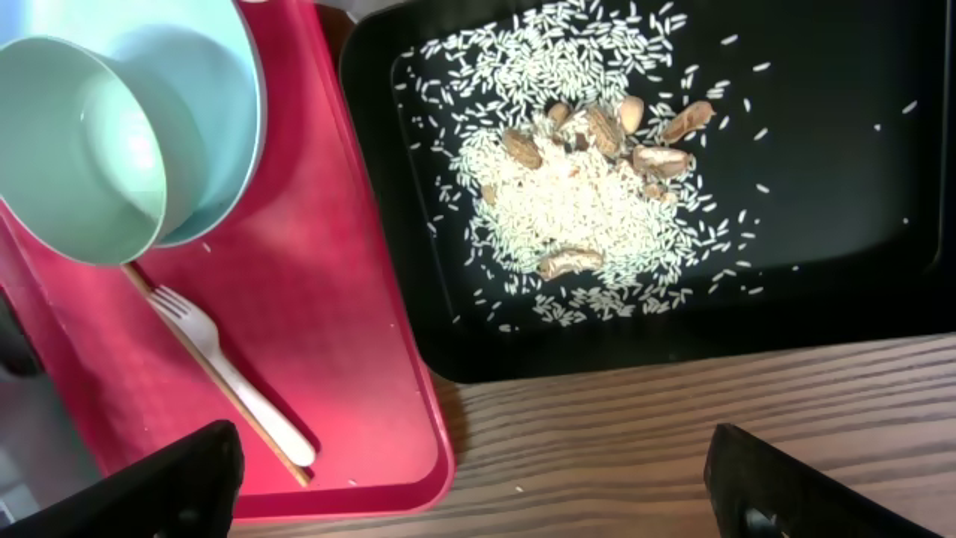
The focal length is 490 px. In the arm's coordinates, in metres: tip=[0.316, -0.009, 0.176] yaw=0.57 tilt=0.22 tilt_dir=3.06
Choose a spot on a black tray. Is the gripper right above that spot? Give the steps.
Black tray: pixel (858, 51)
Where the gripper would land: (533, 237)
Error right in the image ~ 0.140 m
Error up in the image ~ 0.091 m
Image right, in the arm's axes = (cos(yaw), sin(yaw)) = (cos(0.57), sin(0.57)) = (0.842, 0.540)
Image up, in the arm's axes = (-sin(yaw), cos(yaw)) = (-0.540, 0.842)
Move = error right * image right + error up * image up = 0.140 * (0.842, 0.540) + 0.091 * (-0.540, 0.842) = (0.069, 0.152) m
Goal = tip + move = (0.316, -0.009) + (0.069, 0.152) = (0.385, 0.143) m
Length of the move = sqrt(0.069**2 + 0.152**2) = 0.167 m
Lined up (within 0.02 m)? 0.167 >= 0.02, so no
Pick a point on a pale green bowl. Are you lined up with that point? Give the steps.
Pale green bowl: pixel (100, 166)
Where the gripper would land: (533, 237)
Error right in the image ~ -0.276 m
Error up in the image ~ 0.033 m
Image right, in the arm's axes = (cos(yaw), sin(yaw)) = (cos(0.57), sin(0.57)) = (0.842, 0.540)
Image up, in the arm's axes = (-sin(yaw), cos(yaw)) = (-0.540, 0.842)
Move = error right * image right + error up * image up = -0.276 * (0.842, 0.540) + 0.033 * (-0.540, 0.842) = (-0.250, -0.121) m
Goal = tip + move = (0.316, -0.009) + (-0.250, -0.121) = (0.066, -0.130) m
Length of the move = sqrt((-0.250)**2 + (-0.121)**2) = 0.278 m
Lined up (within 0.02 m)? 0.278 >= 0.02, so no
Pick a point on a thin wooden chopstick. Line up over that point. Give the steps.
Thin wooden chopstick: pixel (144, 289)
Where the gripper would land: (533, 237)
Error right in the image ~ -0.263 m
Error up in the image ~ -0.049 m
Image right, in the arm's axes = (cos(yaw), sin(yaw)) = (cos(0.57), sin(0.57)) = (0.842, 0.540)
Image up, in the arm's axes = (-sin(yaw), cos(yaw)) = (-0.540, 0.842)
Move = error right * image right + error up * image up = -0.263 * (0.842, 0.540) + (-0.049) * (-0.540, 0.842) = (-0.195, -0.183) m
Goal = tip + move = (0.316, -0.009) + (-0.195, -0.183) = (0.121, -0.192) m
Length of the move = sqrt((-0.195)**2 + (-0.183)**2) = 0.267 m
Lined up to begin with (within 0.02 m)? 0.267 >= 0.02, so no
